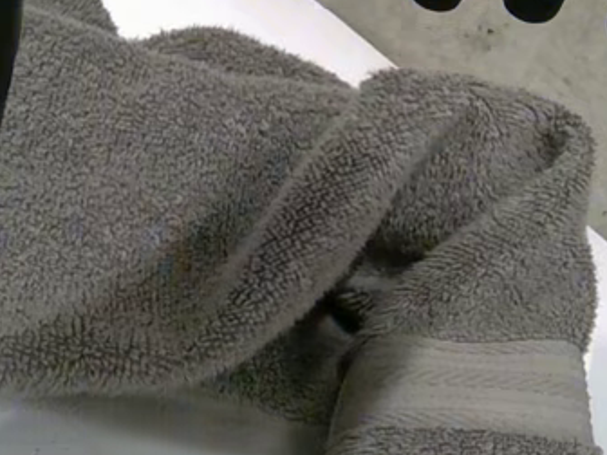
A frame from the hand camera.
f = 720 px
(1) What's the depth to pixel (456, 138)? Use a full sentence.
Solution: The estimated depth of pixel (456, 138) from the camera is 10.3 inches.
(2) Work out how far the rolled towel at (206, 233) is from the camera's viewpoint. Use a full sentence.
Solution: The rolled towel at (206, 233) sits 9.8 inches from the camera.
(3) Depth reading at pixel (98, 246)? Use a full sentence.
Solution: In camera coordinates, pixel (98, 246) has a depth of 9.1 inches.
